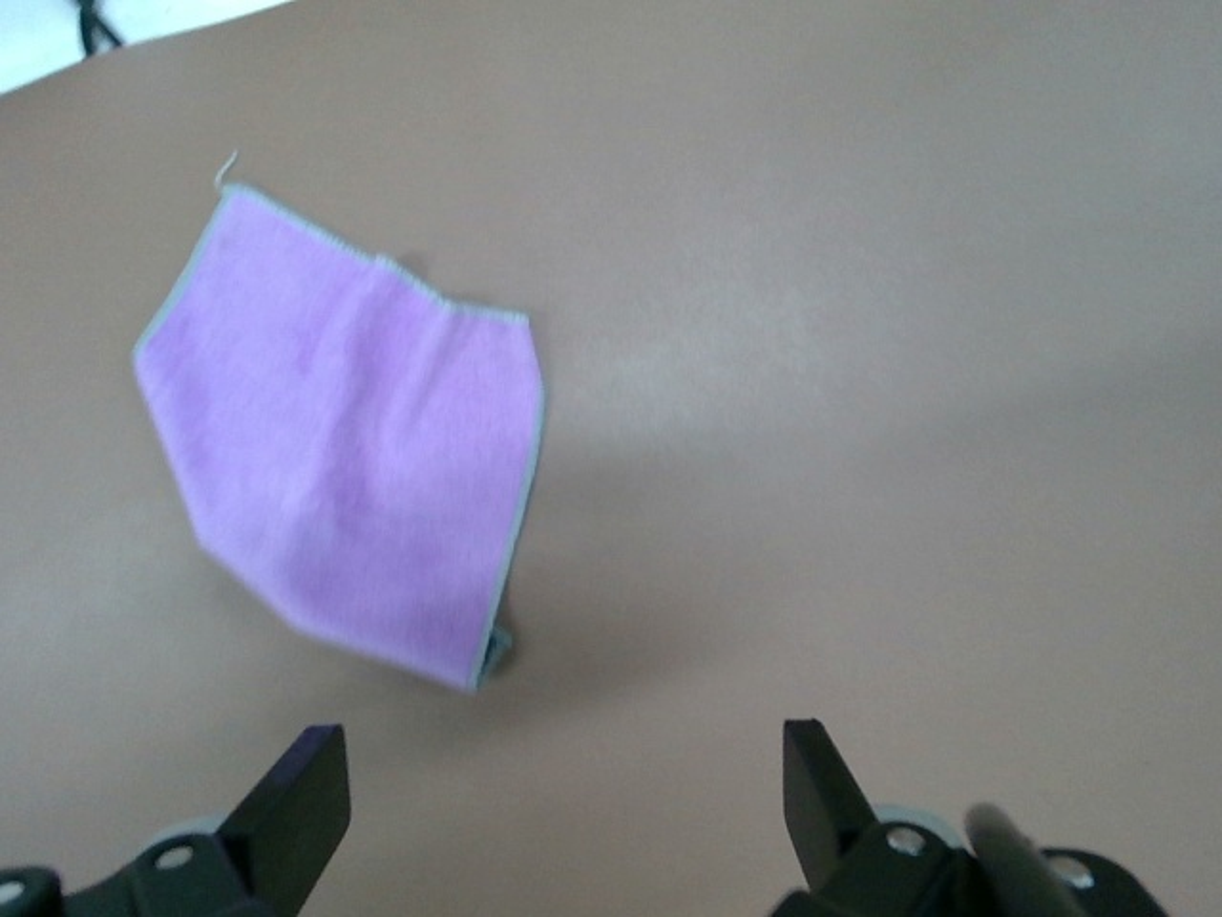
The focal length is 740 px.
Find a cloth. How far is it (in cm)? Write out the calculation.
Location: (350, 419)
Edges: (138, 346), (519, 523)
Apparent size = sqrt((519 - 138)^2 + (523 - 346)^2) = 420 px
Physical size ≈ 21.8 cm
Distance = focal length * physical size / apparent size = 740 * 21.8 / 420 = 38.4 cm
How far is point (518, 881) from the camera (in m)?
0.389
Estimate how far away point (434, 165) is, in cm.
38.3
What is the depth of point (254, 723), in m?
0.386
